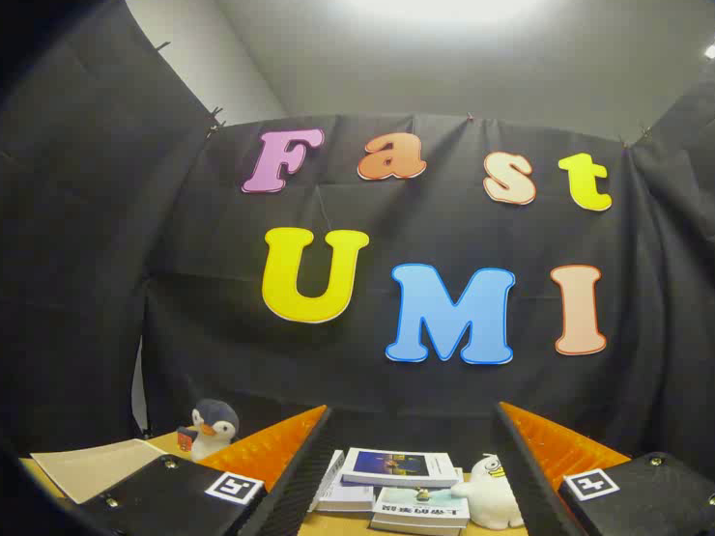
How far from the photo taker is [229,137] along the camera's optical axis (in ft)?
4.04

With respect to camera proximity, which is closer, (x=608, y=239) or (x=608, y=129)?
(x=608, y=239)

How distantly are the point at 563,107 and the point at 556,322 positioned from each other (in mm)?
2181

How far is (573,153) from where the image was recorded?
0.99m

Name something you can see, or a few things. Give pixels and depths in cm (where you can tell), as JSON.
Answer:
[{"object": "white plush toy", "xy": [489, 493], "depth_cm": 37.6}, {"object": "tan sheet", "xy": [95, 468]}, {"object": "penguin toy", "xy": [213, 427], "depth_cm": 51.4}]

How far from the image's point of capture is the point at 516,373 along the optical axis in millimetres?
764

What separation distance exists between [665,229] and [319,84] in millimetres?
2660

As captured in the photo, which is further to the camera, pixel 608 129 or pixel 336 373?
pixel 608 129

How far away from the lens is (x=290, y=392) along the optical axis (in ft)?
2.82

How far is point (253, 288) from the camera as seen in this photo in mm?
979

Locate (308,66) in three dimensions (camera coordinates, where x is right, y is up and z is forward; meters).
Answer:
(-0.490, 1.877, 2.067)

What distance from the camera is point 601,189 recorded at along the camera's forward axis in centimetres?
90.4

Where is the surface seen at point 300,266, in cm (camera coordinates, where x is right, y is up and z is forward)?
(-17.8, 0.8, 98.5)

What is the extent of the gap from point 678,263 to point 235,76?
285.9cm

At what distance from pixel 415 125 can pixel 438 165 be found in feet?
0.88

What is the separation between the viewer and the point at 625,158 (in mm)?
906

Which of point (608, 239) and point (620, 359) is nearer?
point (620, 359)

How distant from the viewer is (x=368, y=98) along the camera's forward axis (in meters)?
2.34
